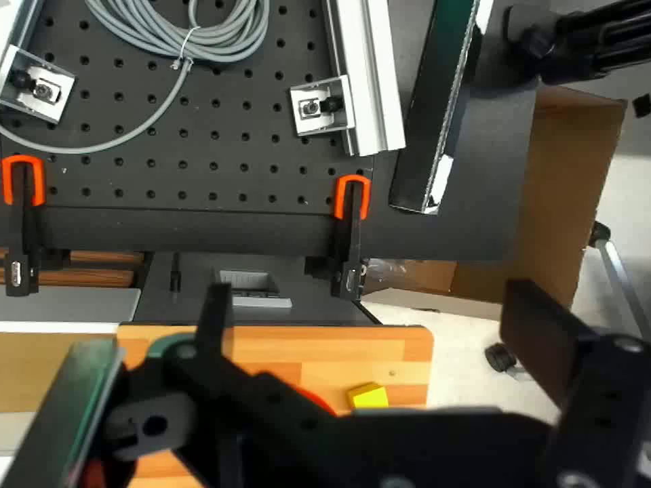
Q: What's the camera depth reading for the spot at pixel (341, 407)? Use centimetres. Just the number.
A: 65.0
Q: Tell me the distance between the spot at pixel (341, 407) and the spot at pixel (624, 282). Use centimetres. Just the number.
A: 95.7
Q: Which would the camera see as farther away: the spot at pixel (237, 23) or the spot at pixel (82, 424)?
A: spot at pixel (237, 23)
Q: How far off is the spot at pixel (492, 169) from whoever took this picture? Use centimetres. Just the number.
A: 63.3
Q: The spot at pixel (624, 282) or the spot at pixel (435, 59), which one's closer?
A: spot at pixel (435, 59)
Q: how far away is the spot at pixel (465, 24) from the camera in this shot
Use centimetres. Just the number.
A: 54.5
